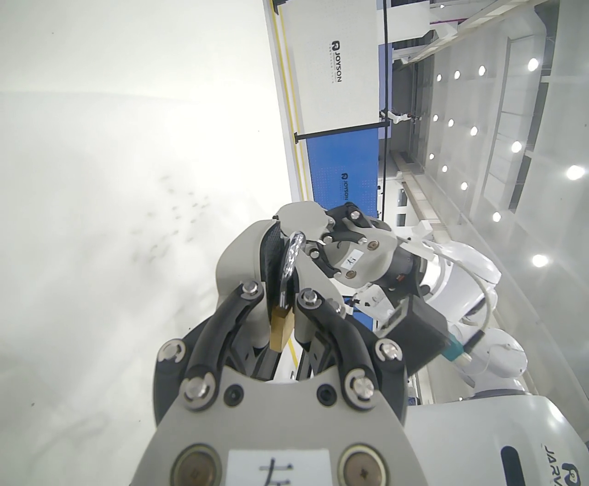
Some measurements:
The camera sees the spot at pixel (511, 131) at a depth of 5.81 m.
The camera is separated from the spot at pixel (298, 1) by 2.07 m.
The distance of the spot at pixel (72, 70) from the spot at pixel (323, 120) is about 2.96 m.
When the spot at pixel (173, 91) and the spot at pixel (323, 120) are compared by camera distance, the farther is the spot at pixel (323, 120).
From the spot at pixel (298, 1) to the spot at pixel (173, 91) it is 2.96 m.
